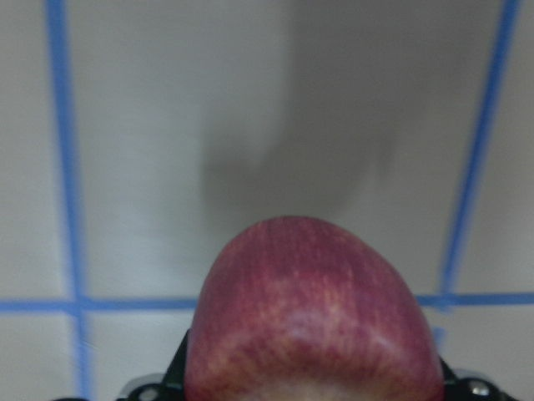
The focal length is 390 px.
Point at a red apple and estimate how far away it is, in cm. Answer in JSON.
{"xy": [304, 317], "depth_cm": 11.3}
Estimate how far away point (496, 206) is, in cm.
25.8
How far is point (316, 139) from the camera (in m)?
0.234
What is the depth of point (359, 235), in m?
0.255
